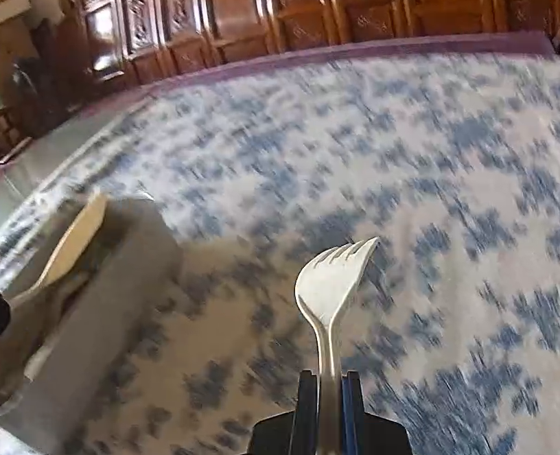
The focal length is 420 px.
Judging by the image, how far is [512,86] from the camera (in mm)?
452

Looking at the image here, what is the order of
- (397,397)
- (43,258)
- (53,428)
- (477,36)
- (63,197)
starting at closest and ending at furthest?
(397,397), (53,428), (43,258), (63,197), (477,36)

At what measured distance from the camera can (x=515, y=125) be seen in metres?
0.374

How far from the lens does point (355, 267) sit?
0.462 ft

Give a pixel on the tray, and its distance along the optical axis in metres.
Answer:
(105, 327), 0.265 metres

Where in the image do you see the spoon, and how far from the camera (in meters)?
[71,245], 0.179 meters

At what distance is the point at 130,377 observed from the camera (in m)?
0.257

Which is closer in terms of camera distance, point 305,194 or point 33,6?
point 305,194

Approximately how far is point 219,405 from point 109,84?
73.93 inches

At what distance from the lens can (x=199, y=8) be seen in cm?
141.6

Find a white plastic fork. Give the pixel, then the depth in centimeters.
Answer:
(335,279), 14.1 centimeters

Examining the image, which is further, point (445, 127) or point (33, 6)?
point (33, 6)

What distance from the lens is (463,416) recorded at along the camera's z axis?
17.3 cm

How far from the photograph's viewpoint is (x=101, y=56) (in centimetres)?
171.7

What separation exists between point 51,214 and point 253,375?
429 mm

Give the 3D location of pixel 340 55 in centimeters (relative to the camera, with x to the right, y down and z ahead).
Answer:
(16.2, -50.2, 114.5)

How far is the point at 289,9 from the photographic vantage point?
1.279 meters

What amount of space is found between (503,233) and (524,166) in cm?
9.6

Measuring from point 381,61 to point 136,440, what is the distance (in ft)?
2.041

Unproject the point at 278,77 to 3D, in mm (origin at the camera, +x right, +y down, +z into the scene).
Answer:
(-6, -256, 692)
